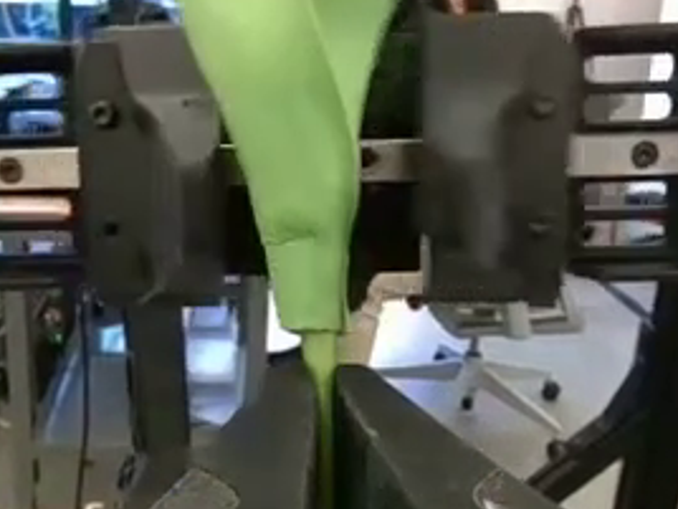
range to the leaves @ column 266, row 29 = 0.3ft.
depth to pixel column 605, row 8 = 15.2ft.
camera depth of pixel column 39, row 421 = 7.2ft.
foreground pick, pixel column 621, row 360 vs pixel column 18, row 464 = Pixel column 18, row 464.
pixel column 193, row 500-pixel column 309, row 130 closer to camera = Pixel column 193, row 500.
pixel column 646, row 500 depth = 2.0ft.
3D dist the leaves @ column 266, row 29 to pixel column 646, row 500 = 2.0ft.
